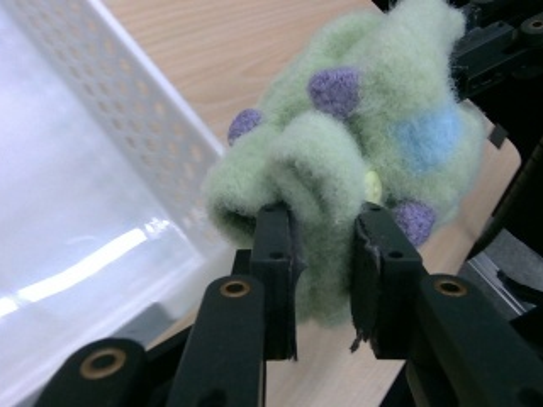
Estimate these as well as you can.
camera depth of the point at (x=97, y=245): 21.7 cm
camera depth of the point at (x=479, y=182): 39.5 cm
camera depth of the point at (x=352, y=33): 11.3 cm
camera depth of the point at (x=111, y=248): 22.0 cm
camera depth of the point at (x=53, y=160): 23.1 cm
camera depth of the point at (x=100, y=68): 21.2 cm
